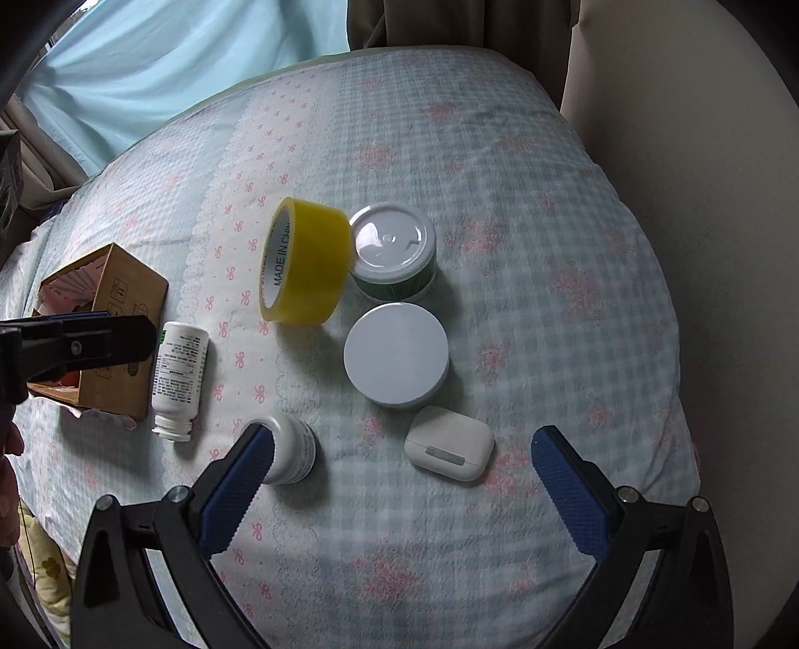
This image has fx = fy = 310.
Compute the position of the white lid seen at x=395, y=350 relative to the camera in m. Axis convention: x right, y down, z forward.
(-0.003, 0.005, 0.196)

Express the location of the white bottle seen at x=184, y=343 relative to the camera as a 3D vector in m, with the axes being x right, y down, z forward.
(-0.191, 0.001, 0.222)

